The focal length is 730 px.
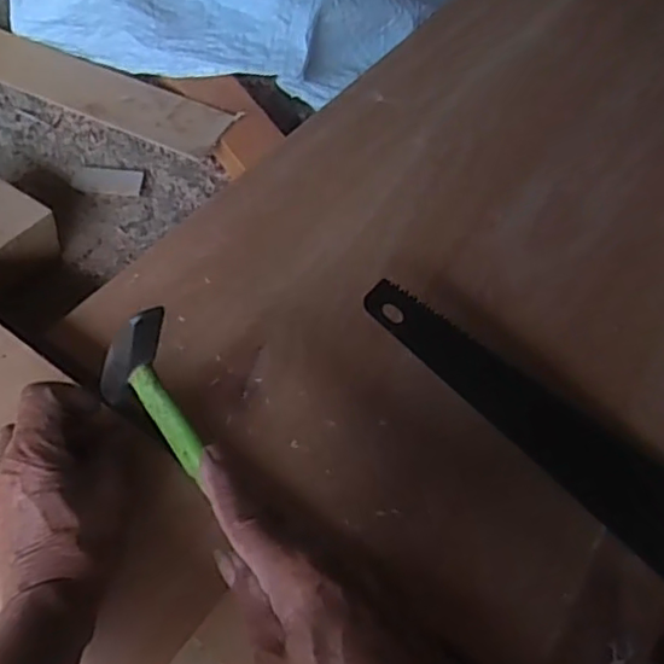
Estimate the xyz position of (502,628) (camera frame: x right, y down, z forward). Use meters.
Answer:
(0.107, 0.187, 0.481)

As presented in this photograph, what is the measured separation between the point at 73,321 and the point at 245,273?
0.493 feet

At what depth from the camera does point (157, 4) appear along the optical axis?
0.777 meters

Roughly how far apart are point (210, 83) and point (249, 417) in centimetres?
40.4

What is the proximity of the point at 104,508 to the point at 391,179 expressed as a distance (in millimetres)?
442

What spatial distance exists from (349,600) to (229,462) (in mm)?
209

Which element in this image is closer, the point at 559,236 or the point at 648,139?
the point at 559,236

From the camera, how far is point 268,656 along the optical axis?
344mm

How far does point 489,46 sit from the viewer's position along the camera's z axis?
0.865 m

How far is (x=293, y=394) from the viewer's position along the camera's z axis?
1.873 ft

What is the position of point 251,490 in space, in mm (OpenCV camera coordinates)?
(-57, 111, 520)

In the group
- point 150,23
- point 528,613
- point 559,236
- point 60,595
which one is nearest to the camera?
point 60,595

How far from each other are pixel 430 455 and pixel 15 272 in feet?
1.245

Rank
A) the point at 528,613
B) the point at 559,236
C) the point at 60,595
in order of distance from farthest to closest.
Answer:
1. the point at 559,236
2. the point at 528,613
3. the point at 60,595

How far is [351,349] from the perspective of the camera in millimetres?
602

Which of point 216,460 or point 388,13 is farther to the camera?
point 388,13

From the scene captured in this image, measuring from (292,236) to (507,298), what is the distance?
0.199 meters

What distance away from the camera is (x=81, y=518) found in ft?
1.290

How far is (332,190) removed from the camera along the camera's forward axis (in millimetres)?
702

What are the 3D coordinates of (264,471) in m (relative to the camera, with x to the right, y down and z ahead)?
(-0.049, 0.100, 0.529)

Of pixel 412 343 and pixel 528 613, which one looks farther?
pixel 412 343

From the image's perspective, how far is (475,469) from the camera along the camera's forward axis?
532 mm

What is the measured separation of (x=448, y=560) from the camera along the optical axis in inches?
19.64
